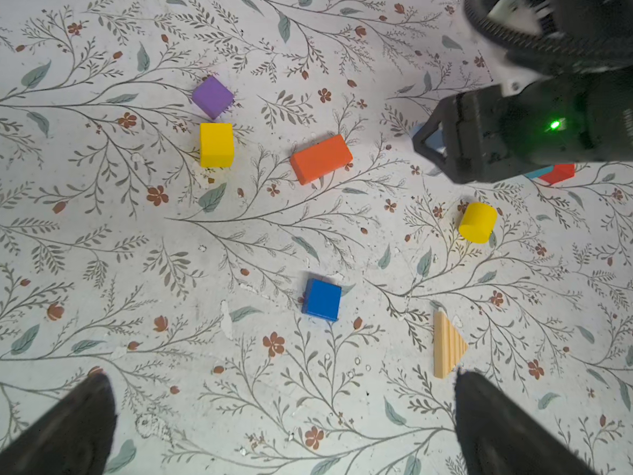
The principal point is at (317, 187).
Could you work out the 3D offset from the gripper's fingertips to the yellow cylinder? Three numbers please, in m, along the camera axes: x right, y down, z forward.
(0.204, -0.022, 0.286)
